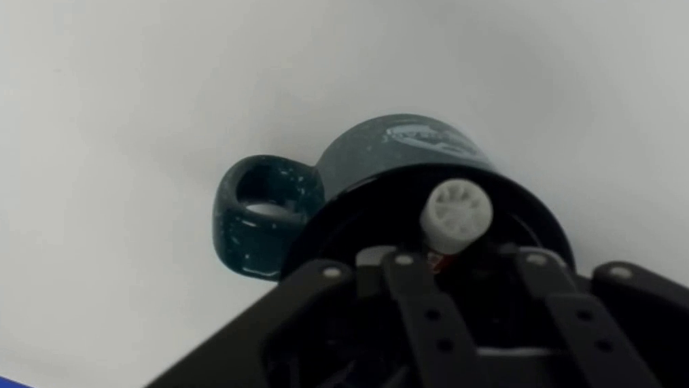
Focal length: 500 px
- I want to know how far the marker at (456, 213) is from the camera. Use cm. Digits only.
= 14.5
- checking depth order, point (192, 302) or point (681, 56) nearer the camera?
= point (681, 56)
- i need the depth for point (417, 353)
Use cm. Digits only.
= 8.6
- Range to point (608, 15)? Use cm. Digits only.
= 22.0
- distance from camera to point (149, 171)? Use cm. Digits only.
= 24.6
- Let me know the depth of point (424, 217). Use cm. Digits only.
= 15.0
